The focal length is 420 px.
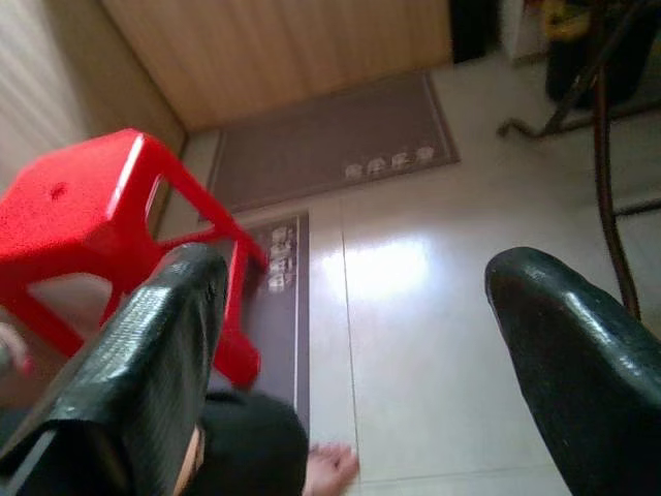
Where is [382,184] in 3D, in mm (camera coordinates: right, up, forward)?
(121, 161, 1071)

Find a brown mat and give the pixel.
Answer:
(331,141)

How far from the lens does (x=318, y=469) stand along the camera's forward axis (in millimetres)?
685

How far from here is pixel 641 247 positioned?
2.467 feet

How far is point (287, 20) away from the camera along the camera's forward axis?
1.212 metres

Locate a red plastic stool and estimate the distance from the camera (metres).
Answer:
(93, 218), 0.576 metres

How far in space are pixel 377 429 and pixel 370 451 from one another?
0.037m

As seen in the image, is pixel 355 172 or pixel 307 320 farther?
pixel 355 172

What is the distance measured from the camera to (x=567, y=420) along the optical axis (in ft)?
0.235

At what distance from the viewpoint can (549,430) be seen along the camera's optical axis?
0.077 metres

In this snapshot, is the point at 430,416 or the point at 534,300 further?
the point at 430,416

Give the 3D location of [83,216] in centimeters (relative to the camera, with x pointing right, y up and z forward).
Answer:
(-35.5, 4.4, 58.8)

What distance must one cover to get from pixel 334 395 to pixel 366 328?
145mm

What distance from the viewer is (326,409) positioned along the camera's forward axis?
78.2cm

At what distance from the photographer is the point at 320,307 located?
0.913 m

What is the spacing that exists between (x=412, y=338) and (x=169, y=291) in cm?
77.7

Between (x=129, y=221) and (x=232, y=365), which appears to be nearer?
(x=129, y=221)

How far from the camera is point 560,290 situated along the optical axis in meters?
0.075

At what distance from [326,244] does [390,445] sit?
18.48 inches
